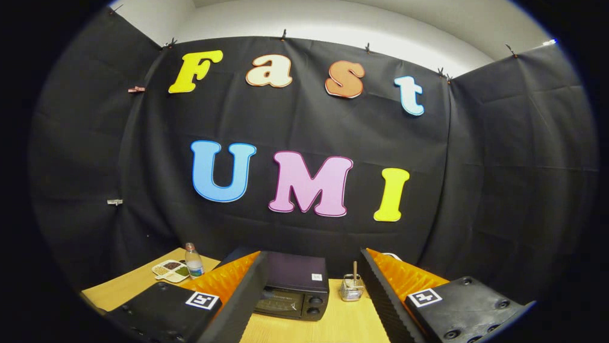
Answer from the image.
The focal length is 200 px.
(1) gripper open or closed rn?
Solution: Open
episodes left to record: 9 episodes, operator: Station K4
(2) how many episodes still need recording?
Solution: There are 9 episodes left to record.
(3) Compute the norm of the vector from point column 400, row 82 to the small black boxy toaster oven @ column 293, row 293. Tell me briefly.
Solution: Straight line: 1.199 metres.
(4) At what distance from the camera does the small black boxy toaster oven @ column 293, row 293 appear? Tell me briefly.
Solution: It's about 0.410 metres away.
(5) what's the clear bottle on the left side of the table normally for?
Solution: It's normally used to hold a liquid, such as water.
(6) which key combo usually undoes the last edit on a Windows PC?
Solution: Ctrl+Z
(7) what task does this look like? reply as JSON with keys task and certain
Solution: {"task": "possibly working with the black appliance on the table", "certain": false}
